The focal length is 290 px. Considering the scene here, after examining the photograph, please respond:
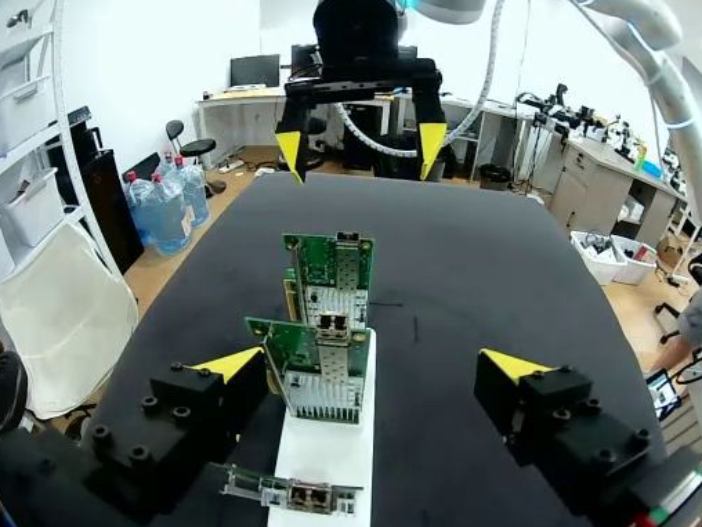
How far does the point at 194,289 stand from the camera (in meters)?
0.359

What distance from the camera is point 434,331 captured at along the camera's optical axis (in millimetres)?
320

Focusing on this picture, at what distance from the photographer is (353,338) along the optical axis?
144 millimetres

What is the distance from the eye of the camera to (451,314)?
33.8 centimetres

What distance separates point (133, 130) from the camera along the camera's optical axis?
1.556m

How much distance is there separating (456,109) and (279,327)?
9.221ft

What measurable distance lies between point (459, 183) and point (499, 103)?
90.6cm

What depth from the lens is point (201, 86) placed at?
212.1cm

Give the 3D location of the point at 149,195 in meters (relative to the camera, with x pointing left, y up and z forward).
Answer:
(1.216, 0.382, 1.409)

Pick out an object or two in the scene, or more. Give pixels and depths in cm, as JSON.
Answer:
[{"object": "cards", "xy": [318, 363], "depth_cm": 15.9}]

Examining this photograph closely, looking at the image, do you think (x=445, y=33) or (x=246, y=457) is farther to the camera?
(x=445, y=33)

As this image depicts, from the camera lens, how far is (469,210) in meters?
0.540

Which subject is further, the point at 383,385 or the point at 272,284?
the point at 272,284

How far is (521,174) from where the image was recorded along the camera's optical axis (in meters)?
2.291

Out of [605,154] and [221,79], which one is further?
[221,79]

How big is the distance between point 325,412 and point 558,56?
329.8cm

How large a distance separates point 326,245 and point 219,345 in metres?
0.193

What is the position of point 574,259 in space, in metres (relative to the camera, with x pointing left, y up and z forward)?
(-0.411, 0.002, 0.423)
